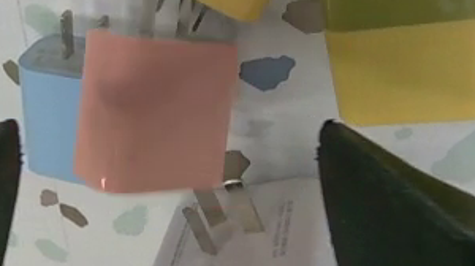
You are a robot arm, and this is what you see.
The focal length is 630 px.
<question>What does the pink socket cube located at (155,94) measure across (centimeters)? Return JSON.</question>
<answer>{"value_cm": 4.4}</answer>
<question>How far from the camera would you say the pink socket cube located at (155,94) is (centimeters)? Return JSON.</question>
<answer>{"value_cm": 17.8}</answer>
